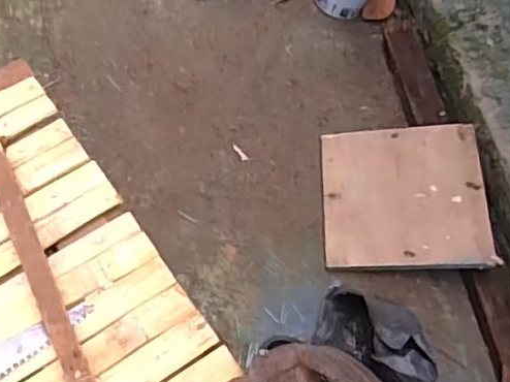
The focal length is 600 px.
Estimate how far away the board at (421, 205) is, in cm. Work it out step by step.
Opposite edges: (322, 196), (486, 196)
Physical span ≈ 26.9 cm
Span in the image = 486 - 322 = 164 px
Distance = focal length × physical span / span in the image = 600 × 26.9 / 164 = 98.4 cm
